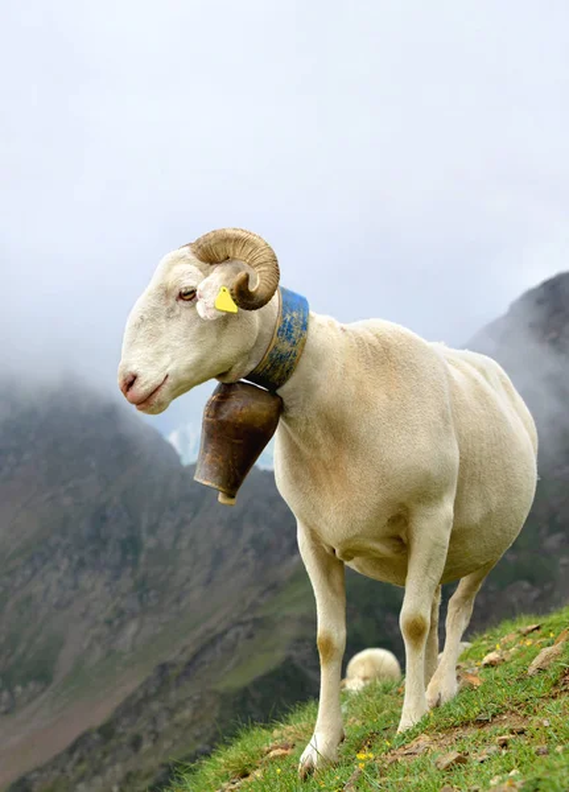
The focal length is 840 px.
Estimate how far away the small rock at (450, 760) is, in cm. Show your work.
Edge pixels: (437, 766), (467, 755)
True size ~ 19.4 cm
Size in pixels = sqrt((467 - 437)**2 + (766 - 755)**2) = 32 px
Depth = focal length * true size / size in pixels = 840 * 19.4 / 32 = 509.2 cm
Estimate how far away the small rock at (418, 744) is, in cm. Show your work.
Edge pixels: (403, 754), (431, 739)
True size ~ 22.5 cm
Size in pixels = sqrt((431 - 403)**2 + (754 - 739)**2) = 32 px
Depth = focal length * true size / size in pixels = 840 * 22.5 / 32 = 590.6 cm
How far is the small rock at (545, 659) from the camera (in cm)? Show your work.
Edge pixels: (528, 674), (561, 642)
True size ~ 38.0 cm
Size in pixels = sqrt((561 - 528)**2 + (674 - 642)**2) = 46 px
Depth = focal length * true size / size in pixels = 840 * 38.0 / 46 = 693.9 cm
